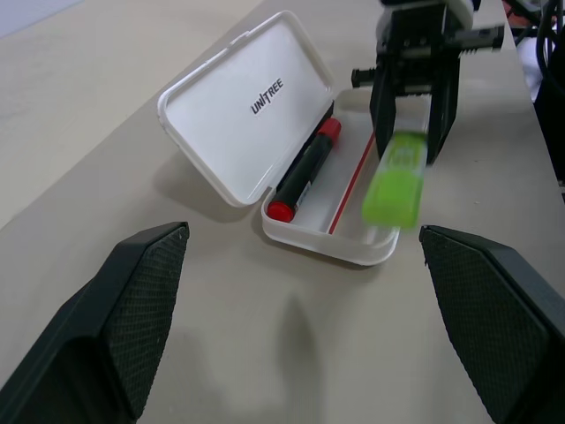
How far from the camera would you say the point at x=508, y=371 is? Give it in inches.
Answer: 2.5 inches
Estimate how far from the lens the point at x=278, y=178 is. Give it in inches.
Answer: 10.1 inches
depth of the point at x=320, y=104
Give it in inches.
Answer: 12.0 inches
